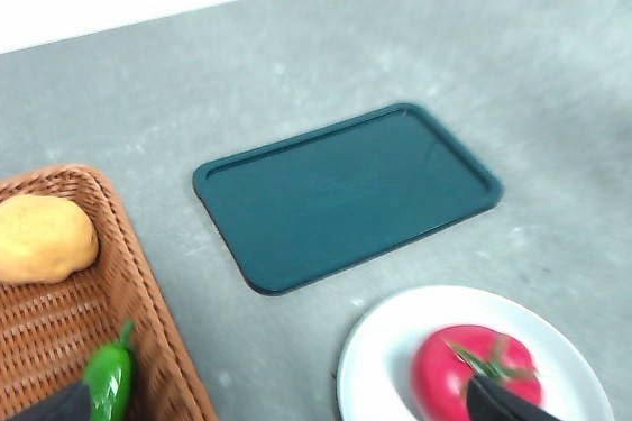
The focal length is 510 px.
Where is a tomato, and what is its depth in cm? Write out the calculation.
Position in the image: (456, 353)
Edges: (418, 405), (525, 347)
Size in pixels = √((525 - 418)² + (405 - 347)²) = 122 px
Physical size ≈ 8.2 cm
Depth = focal length × physical size / size in pixels = 510 × 8.2 / 122 = 34.3 cm
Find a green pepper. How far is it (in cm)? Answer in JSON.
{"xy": [109, 371], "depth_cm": 32.4}
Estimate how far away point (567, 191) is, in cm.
50.2
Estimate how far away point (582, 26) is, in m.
0.690
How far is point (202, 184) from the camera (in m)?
0.479
